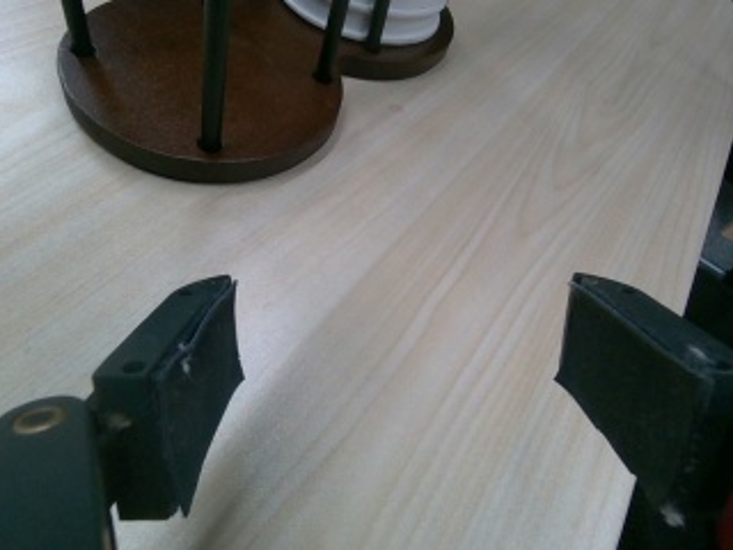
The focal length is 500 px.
The depth of the point at (555, 214) is 0.222 m.
Seen from the camera, the point at (62, 211) lies at a depth of 0.155 m.
Between the point at (722, 33) and the point at (129, 326), the lens is nearest to the point at (129, 326).
In camera coordinates, the point at (85, 379) has a depth of 0.131 m.
Between the point at (674, 287) and the point at (95, 333), the one closer to the camera is the point at (95, 333).
Measured in 3D, the distance from the point at (722, 33) to the point at (674, 287) is 0.309 m.
